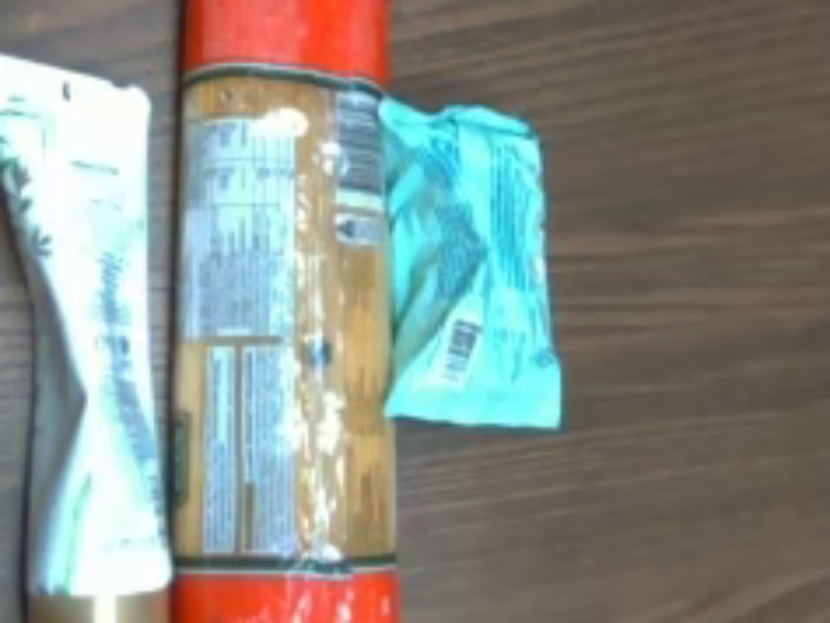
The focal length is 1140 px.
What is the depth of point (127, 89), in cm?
42.3
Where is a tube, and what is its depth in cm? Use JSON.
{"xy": [64, 117], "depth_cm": 39.8}
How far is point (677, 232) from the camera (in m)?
0.508
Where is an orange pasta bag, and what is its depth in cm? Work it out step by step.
Location: (281, 432)
Endpoints: (176, 339), (390, 339)
Apparent span = 390 - 176 = 214 px
Physical span ≈ 7.9 cm
Distance from the camera = focal length × physical span / apparent span = 1140 × 7.9 / 214 = 42.1 cm
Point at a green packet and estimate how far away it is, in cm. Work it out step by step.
Location: (478, 351)
Endpoints: (469, 109), (473, 424)
Apparent span = √((473 - 469)² + (424 - 109)²) = 315 px
Physical span ≈ 12.3 cm
Distance from the camera = focal length × physical span / apparent span = 1140 × 12.3 / 315 = 44.5 cm
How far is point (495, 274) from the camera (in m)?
0.442
